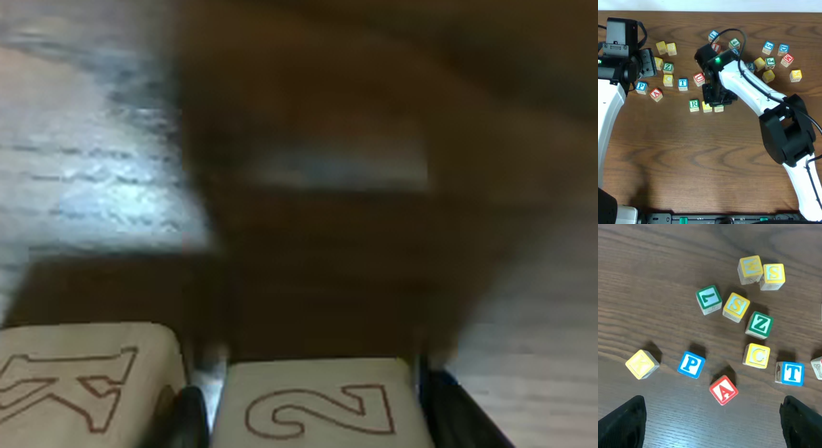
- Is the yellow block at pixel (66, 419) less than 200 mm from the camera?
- Yes
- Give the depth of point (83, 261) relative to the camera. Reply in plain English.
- It's roughly 94 mm from the lens.
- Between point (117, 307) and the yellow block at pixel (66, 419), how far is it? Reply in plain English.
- About 23 mm, straight-line.
